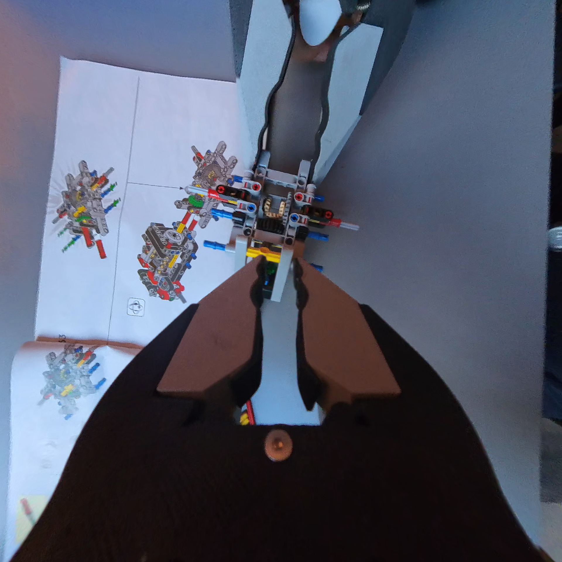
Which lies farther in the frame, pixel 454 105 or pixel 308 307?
pixel 454 105

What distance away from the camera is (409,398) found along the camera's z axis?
0.06 m

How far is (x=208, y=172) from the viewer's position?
0.22 metres

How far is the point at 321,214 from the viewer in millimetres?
178

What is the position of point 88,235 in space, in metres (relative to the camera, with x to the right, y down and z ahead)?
(-0.178, -0.042, 0.218)

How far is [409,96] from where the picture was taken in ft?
0.74

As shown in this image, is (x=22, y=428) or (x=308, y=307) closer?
(x=308, y=307)

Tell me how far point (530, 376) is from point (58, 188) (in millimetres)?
478

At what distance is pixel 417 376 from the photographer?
68 millimetres

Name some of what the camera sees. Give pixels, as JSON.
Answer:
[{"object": "yellow connector", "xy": [264, 252]}]

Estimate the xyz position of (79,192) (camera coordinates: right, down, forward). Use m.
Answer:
(-0.187, -0.082, 0.219)

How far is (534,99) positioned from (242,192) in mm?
295

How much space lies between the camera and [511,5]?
22.4cm

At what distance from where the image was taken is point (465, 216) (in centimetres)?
22.5

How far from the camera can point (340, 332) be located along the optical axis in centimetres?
8.3

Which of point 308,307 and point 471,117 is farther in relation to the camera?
point 471,117

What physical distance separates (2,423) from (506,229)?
508 mm

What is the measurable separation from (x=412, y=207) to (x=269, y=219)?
0.472 ft
